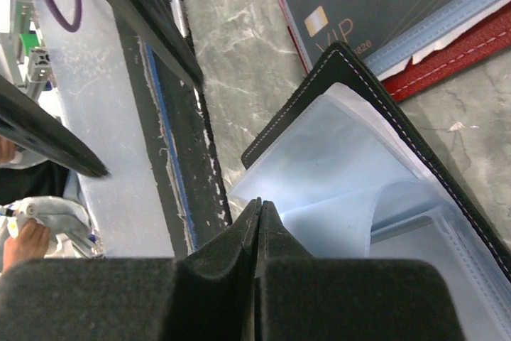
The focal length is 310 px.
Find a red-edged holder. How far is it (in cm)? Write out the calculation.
Pixel: (477, 53)
Edges: (469, 29), (483, 58)
Size in pixels = √((483 - 469)² + (58 - 29)²) = 32 px
True size ≈ 1.0 cm
Depth = focal length × true size / size in pixels = 310 × 1.0 / 32 = 9.7 cm
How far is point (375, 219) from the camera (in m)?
0.13
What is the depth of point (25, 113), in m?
0.08
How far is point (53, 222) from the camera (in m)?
0.87
